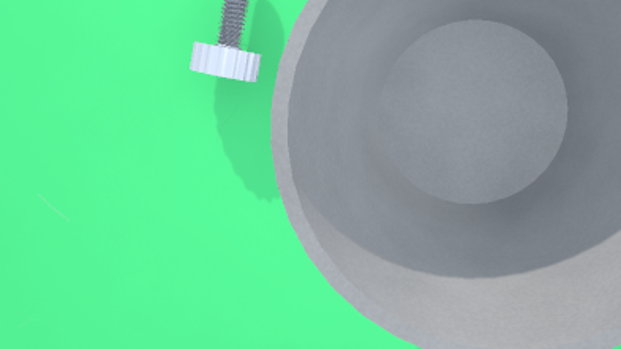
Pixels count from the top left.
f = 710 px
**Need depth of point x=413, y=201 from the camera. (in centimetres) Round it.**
The depth is 19 cm.

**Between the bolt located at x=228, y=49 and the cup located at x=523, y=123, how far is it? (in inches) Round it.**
The distance is about 3 in.

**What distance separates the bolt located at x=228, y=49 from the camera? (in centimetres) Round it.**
Approximately 19 cm.

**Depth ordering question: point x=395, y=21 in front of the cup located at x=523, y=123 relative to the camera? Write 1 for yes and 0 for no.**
1

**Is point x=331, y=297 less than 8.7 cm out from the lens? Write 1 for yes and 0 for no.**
0

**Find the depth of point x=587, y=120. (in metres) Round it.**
About 0.18 m.

